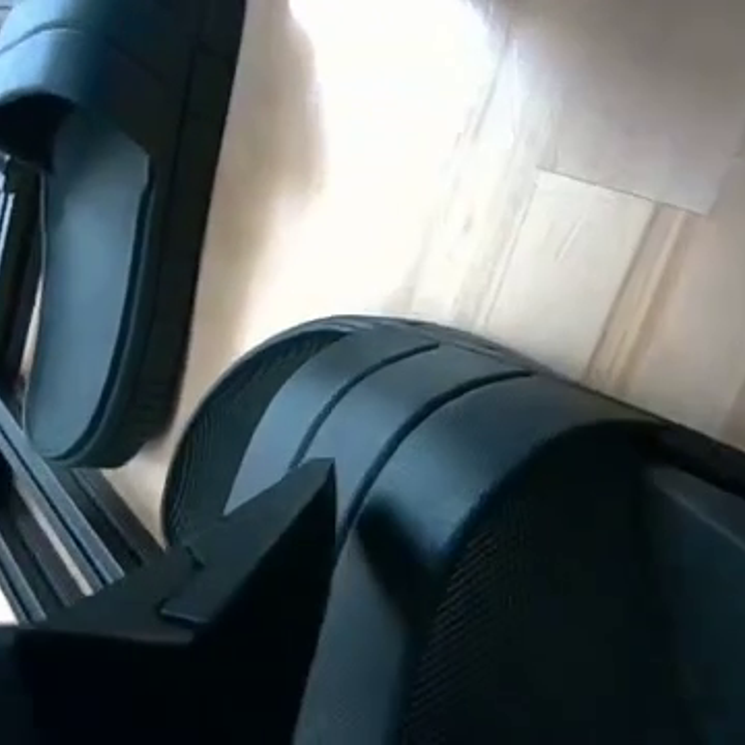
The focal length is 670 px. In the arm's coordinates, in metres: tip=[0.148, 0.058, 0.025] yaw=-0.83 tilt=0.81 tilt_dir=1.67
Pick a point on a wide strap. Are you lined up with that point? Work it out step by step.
Wide strap: pixel (472, 448)
Going straight down, the gripper lands at: (496, 495)
Error right in the picture ≈ 0.003 m
Error up in the picture ≈ 0.007 m
Picture right, in the arm's axes = (cos(yaw), sin(yaw)) = (cos(-0.83), sin(-0.83)) = (0.675, -0.738)
Picture up, in the arm's axes = (-sin(yaw), cos(yaw)) = (0.738, 0.675)
Move = error right · picture right + error up · picture up = 0.003 · (0.675, -0.738) + 0.007 · (0.738, 0.675) = (0.007, 0.003) m
New position = tip + move = (0.148, 0.058) + (0.007, 0.003) = (0.155, 0.061) m
Length of the move = √(0.007² + 0.003²) = 0.008 m
Lined up (within 0.02 m)? 0.008 < 0.02, so yes
